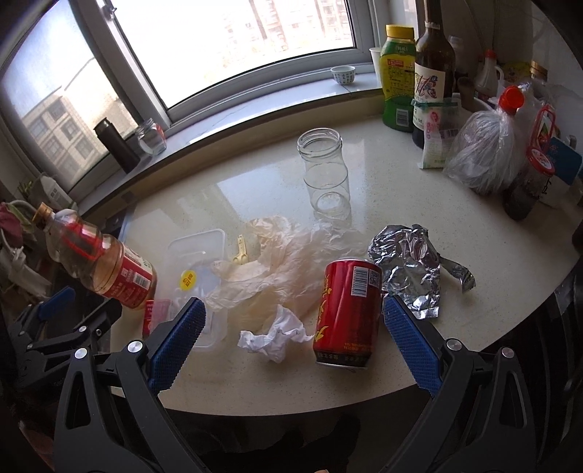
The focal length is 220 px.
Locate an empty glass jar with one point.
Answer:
(324, 171)

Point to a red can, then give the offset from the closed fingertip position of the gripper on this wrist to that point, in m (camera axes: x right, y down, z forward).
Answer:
[346, 309], offset (0.046, 0.029, 0.065)

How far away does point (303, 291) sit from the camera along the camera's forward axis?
0.850 ft

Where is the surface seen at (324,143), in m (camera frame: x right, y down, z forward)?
(0.034, -0.111, 0.245)

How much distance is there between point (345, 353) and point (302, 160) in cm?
34.8

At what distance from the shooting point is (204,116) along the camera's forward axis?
515 millimetres

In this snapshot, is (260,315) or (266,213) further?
(266,213)

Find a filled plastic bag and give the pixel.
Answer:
(485, 153)

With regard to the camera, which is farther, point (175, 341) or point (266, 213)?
point (266, 213)

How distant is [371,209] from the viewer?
1.051 feet

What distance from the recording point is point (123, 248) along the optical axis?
0.282 metres

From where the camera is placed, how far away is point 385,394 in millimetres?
190

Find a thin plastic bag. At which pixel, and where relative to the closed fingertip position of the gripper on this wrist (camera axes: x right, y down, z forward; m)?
[277, 262], offset (-0.023, -0.006, 0.149)

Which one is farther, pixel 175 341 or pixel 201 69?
pixel 201 69

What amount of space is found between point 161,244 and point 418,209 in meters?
0.468

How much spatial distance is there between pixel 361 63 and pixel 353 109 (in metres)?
0.230

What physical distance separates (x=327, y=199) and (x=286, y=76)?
1.469 feet

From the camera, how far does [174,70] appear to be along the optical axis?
1.414 feet

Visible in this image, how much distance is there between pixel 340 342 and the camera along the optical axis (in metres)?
0.180

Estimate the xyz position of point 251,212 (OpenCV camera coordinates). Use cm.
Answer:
(-7.3, -4.4, 37.3)

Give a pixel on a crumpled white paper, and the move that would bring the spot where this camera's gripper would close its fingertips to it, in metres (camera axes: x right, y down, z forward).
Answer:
(273, 335), offset (-0.023, 0.064, 0.085)

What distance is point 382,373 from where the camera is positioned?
204 mm
